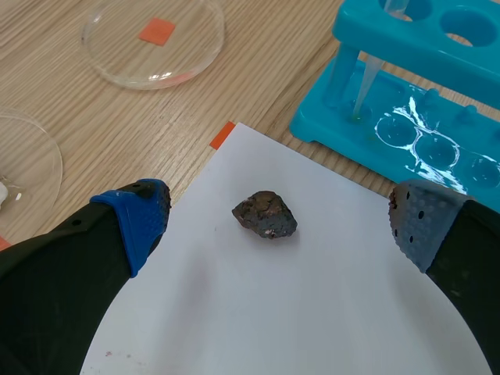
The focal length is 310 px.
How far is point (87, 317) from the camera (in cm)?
7.9
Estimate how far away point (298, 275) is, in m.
0.14
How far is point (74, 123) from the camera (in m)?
0.17
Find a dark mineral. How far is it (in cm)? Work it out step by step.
Pixel: (262, 212)
Endpoints: (250, 196), (279, 237)
Size in pixels = sqrt((279 - 250)^2 + (237 - 196)^2) = 50 px
True size: about 2.2 cm
Depth = focal length * true size / size in pixels = 310 * 2.2 / 50 = 13.6 cm
